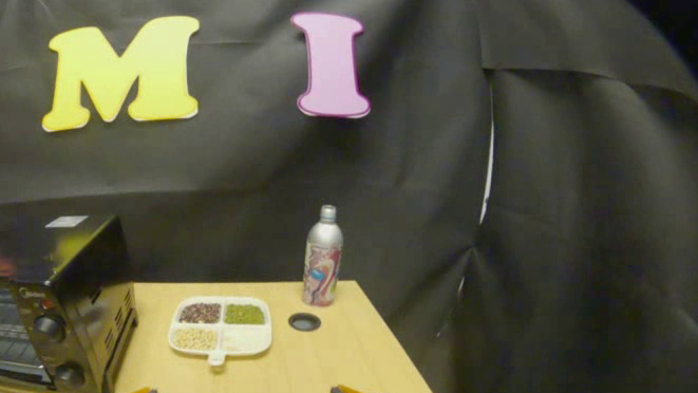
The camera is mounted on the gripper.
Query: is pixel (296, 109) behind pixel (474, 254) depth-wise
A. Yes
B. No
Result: B
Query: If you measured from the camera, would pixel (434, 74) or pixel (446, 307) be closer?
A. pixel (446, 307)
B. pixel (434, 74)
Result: B
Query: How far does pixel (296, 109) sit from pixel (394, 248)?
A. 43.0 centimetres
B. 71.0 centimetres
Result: A
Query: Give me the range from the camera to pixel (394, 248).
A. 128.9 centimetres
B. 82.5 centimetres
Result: B
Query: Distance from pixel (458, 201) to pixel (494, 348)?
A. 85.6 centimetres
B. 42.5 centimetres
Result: B
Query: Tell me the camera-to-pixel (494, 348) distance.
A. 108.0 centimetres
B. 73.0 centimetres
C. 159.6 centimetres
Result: B
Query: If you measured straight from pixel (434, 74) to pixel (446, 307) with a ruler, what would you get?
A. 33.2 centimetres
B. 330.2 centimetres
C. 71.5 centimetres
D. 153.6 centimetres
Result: C
